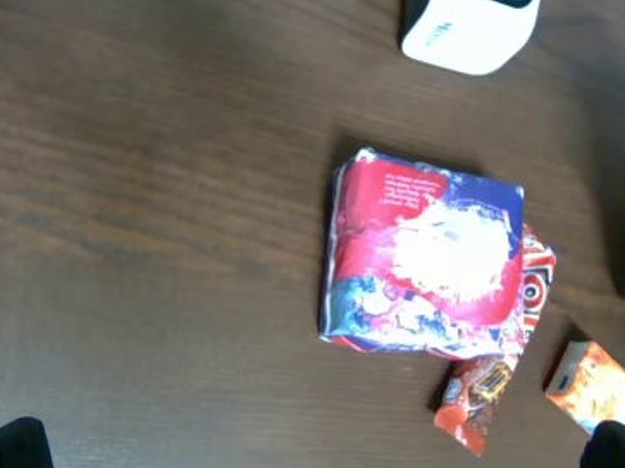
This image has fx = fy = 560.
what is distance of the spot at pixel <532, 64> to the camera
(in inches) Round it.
19 inches
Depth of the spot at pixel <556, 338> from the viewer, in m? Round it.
0.45 metres
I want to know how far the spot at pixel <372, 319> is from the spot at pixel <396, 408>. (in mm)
94 millimetres
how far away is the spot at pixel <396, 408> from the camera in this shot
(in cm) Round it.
39 centimetres
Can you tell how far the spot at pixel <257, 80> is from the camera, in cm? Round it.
39 centimetres
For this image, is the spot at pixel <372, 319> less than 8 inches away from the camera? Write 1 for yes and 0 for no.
0
